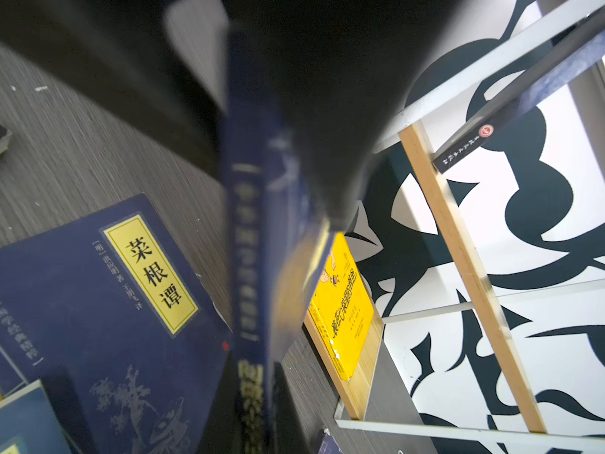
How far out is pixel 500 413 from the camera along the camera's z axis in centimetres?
58.7

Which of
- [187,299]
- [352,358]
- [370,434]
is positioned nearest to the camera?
[187,299]

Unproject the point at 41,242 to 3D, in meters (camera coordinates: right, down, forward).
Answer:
(-0.167, 0.009, 0.139)

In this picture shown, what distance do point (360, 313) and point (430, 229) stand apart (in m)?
0.224

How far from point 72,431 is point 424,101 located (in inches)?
11.55

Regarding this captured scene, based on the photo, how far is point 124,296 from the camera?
0.553 ft

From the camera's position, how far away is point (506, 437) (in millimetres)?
263

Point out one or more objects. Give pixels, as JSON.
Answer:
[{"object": "raised book", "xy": [252, 256]}]

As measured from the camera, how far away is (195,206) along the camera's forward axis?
0.875 feet

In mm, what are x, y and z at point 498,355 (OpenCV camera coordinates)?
(164, 103, 244)

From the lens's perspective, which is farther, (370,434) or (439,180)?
(370,434)

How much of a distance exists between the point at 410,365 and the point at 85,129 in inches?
27.97

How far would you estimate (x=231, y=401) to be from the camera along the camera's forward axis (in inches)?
2.71

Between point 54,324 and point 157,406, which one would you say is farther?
point 157,406

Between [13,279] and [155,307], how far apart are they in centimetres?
8.6

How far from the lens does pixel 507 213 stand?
0.467m

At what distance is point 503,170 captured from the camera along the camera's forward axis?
45.0 centimetres

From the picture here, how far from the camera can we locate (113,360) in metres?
0.149
